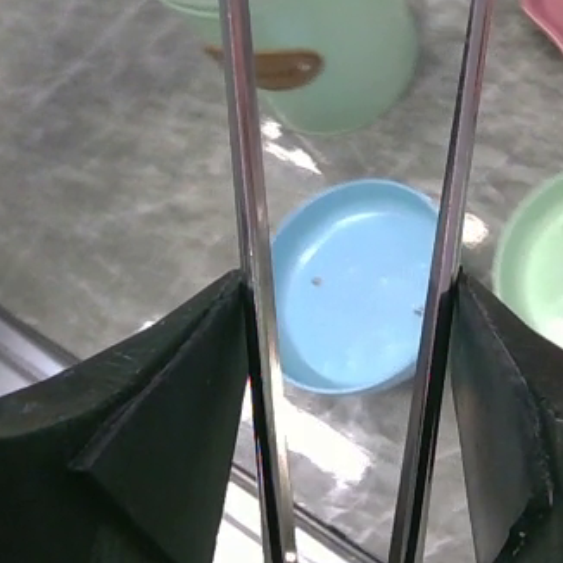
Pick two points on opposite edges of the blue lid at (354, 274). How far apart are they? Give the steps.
Actual size ≈ 10.8 cm
Endpoints: (354, 182), (354, 392)
Size in pixels = 392 − 182 = 210 px
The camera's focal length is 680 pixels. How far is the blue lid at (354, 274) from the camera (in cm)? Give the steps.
Distance = focal length × actual size ÷ size in pixels = 680 × 10.8 ÷ 210 = 35.0 cm
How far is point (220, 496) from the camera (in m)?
0.12
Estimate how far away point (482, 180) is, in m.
0.37
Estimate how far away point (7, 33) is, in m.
0.47
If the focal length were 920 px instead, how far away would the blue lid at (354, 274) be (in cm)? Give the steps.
Distance = focal length × actual size ÷ size in pixels = 920 × 10.8 ÷ 210 = 47.3 cm
